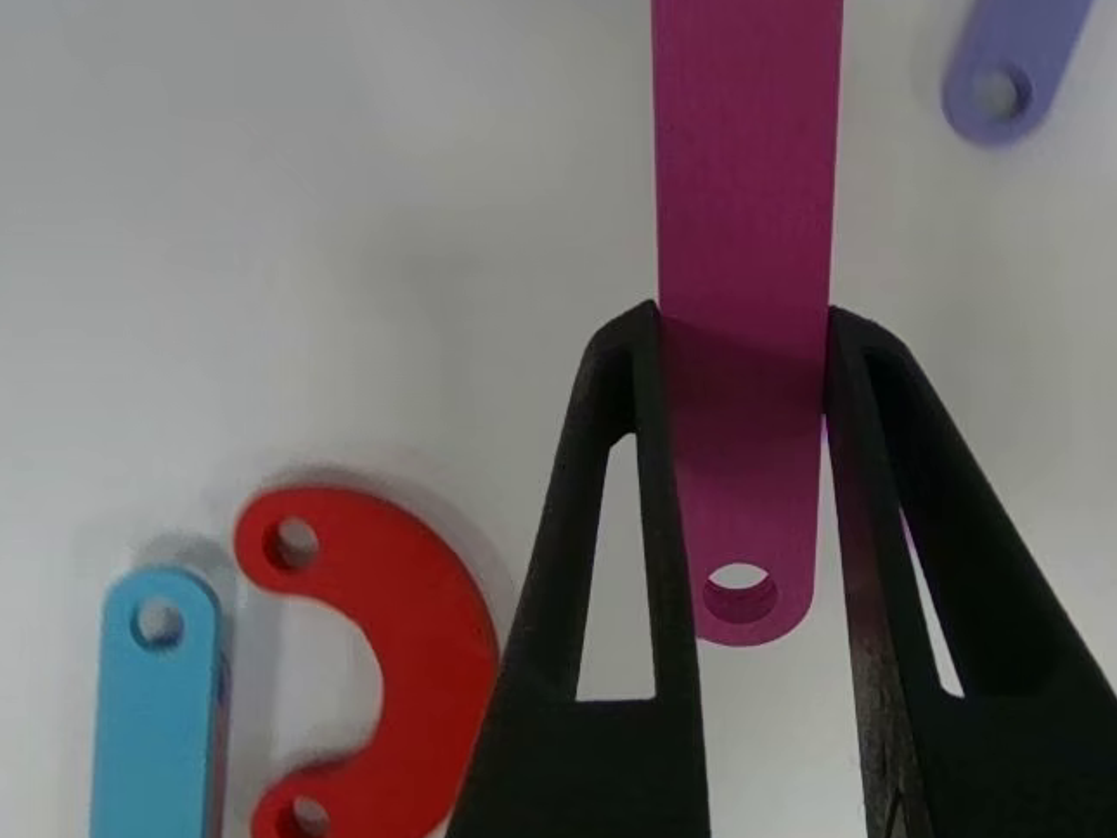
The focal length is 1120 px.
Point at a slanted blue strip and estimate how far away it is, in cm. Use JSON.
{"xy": [158, 743], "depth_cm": 19.3}
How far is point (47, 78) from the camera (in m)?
0.20
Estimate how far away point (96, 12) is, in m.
0.20
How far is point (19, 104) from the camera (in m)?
0.20
